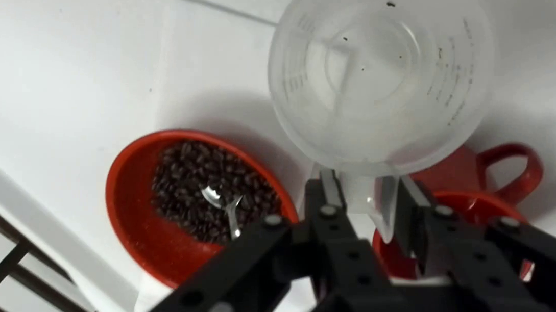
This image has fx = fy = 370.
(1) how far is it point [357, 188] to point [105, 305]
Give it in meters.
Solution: Around 0.450 m.
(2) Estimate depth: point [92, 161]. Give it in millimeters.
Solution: Around 383 mm.
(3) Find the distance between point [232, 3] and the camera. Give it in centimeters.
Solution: Around 27.3 cm.
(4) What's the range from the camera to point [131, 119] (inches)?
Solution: Around 13.6 in.
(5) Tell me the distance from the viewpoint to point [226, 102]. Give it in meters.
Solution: Around 0.297 m.
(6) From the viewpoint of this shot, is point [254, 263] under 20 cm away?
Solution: Yes.
